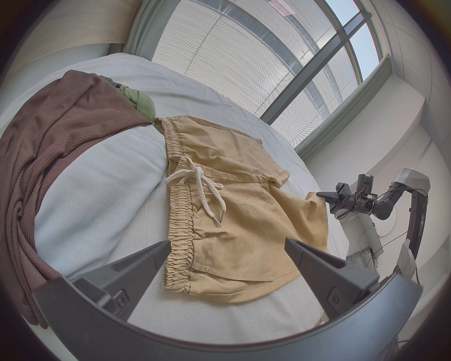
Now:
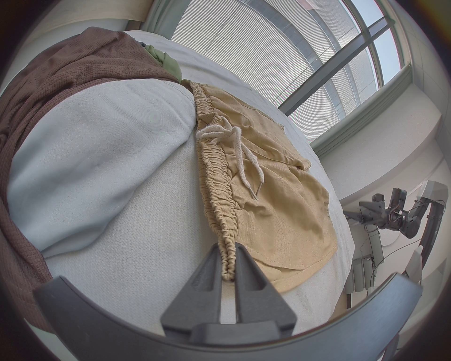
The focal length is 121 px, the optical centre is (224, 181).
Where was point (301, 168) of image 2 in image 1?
[275, 183]
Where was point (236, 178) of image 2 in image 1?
[201, 210]
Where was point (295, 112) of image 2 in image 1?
[279, 118]
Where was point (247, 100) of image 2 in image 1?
[225, 118]
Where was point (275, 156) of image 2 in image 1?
[246, 178]
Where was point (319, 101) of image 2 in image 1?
[302, 103]
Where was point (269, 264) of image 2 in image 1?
[232, 279]
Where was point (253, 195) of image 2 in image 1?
[217, 223]
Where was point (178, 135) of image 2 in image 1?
[152, 179]
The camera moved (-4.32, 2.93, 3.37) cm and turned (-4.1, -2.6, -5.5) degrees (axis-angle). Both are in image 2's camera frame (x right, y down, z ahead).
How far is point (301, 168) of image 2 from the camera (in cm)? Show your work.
In image 1: (275, 183)
Lens distortion: too large to triangulate
Depth ≈ 29.6 cm
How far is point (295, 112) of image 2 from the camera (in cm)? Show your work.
In image 1: (279, 118)
Lens distortion: too large to triangulate
Depth ≈ 119.3 cm
